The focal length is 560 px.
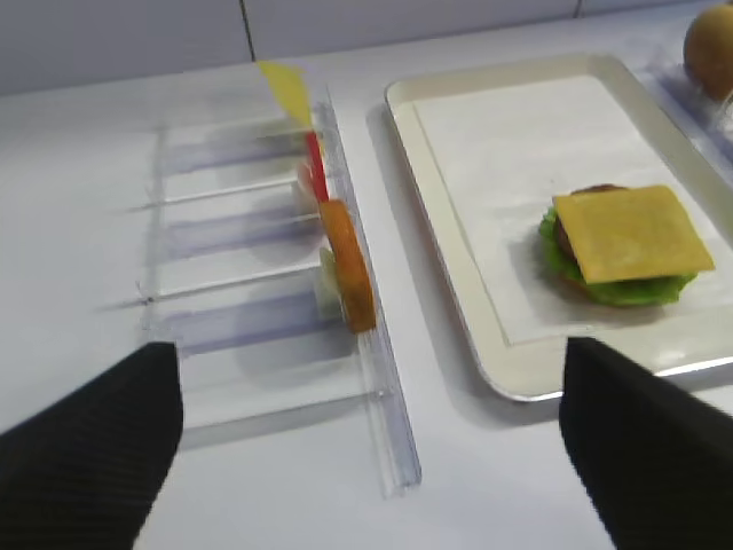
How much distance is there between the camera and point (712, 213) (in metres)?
0.476

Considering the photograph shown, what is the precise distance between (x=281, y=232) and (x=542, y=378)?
0.246m

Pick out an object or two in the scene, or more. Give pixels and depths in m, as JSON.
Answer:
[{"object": "orange-yellow cheese slice", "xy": [631, 233], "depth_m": 0.414}]

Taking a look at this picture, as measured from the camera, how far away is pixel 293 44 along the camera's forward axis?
655 mm

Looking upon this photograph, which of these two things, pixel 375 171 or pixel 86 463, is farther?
pixel 375 171

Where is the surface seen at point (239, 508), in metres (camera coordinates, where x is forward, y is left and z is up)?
(0.349, 0.079, -0.160)

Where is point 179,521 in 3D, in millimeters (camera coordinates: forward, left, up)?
(346, 115, -167)

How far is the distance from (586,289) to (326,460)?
0.222 m

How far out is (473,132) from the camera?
56.1 cm

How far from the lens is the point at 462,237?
47.7cm

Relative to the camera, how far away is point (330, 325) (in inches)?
16.86

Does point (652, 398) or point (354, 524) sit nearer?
point (652, 398)

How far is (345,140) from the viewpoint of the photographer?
1.852 feet

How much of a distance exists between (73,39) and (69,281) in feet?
0.975

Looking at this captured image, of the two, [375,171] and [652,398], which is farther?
[375,171]

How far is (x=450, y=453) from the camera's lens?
1.195 feet

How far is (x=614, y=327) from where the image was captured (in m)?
0.416

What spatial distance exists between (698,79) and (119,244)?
57.0cm
